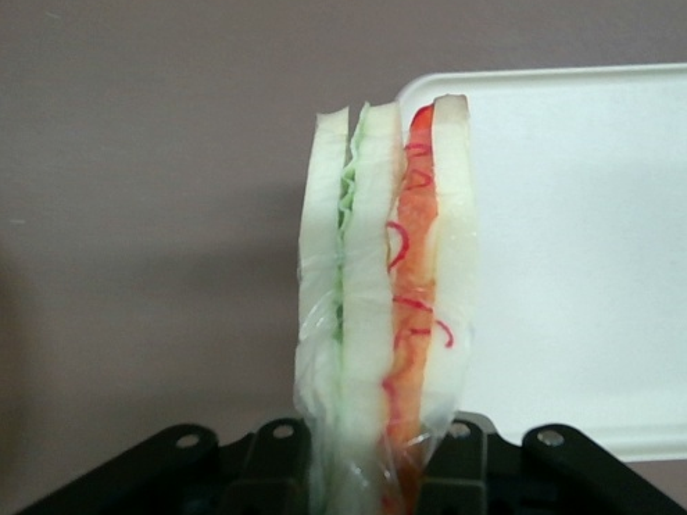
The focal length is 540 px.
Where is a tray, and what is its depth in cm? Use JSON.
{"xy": [672, 210], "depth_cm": 36.4}
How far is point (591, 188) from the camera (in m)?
0.362
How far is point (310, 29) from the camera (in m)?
0.358
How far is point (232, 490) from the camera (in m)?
0.091
